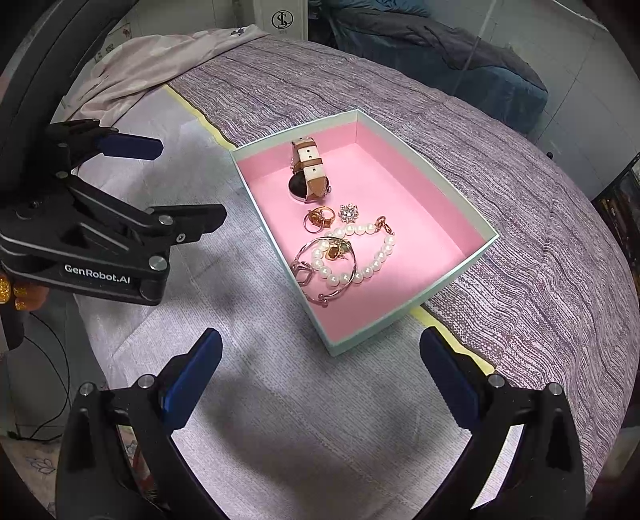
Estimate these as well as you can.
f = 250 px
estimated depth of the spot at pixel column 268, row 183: 25cm
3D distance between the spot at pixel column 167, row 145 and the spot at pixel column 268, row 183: 19cm
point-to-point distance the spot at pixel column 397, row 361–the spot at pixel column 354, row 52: 152cm
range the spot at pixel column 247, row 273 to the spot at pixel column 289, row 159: 14cm
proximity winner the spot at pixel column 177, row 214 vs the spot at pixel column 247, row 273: The spot at pixel column 177, row 214
